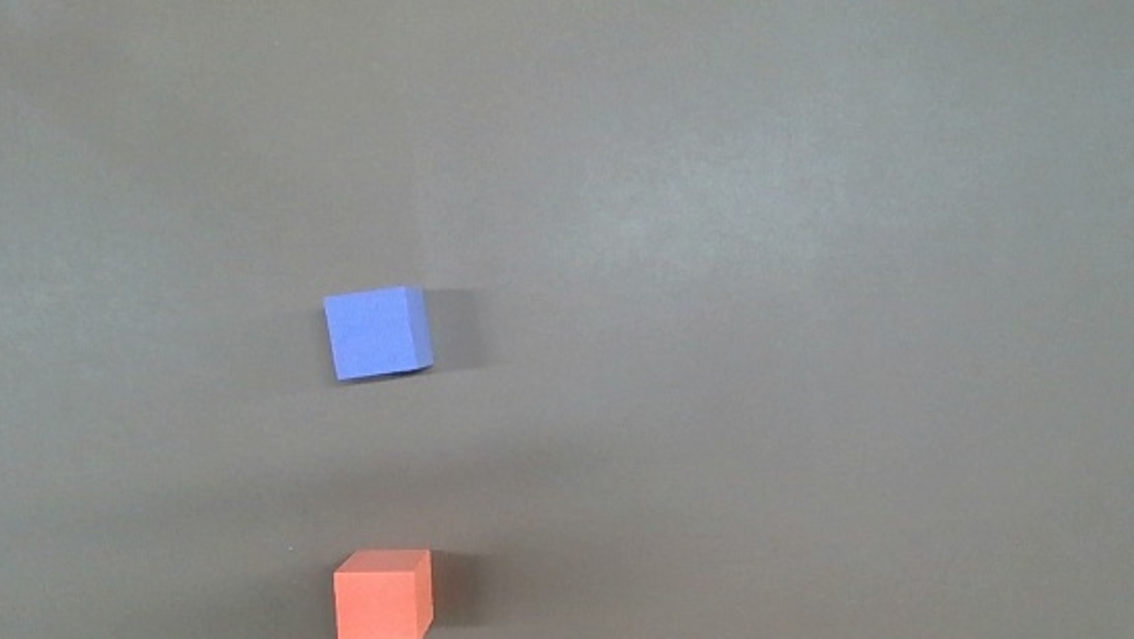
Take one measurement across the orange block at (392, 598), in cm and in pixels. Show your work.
True size ~ 7.3 cm
Edge pixels: (336, 598), (432, 598)
Apparent size = 432 - 336 = 96 px
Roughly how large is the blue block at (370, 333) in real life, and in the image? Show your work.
True size ~ 7.1 cm
Edge pixels: (330, 339), (427, 326)
Apparent size = sqrt((427 - 330)**2 + (339 - 326)**2) = 98 px
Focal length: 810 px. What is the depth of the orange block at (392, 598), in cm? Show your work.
Distance = focal length * true size / apparent size = 810 * 7.3 / 96 = 61.6 cm
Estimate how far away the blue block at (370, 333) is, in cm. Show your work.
Distance = focal length * true size / apparent size = 810 * 7.1 / 98 = 58.7 cm
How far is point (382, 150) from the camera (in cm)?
61.5
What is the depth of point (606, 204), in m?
0.62
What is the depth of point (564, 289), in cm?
63.0
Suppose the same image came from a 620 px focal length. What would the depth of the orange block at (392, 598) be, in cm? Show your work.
Distance = focal length * true size / apparent size = 620 * 7.3 / 96 = 47.1 cm
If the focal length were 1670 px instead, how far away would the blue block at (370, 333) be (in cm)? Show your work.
Distance = focal length * true size / apparent size = 1670 * 7.1 / 98 = 121.0 cm
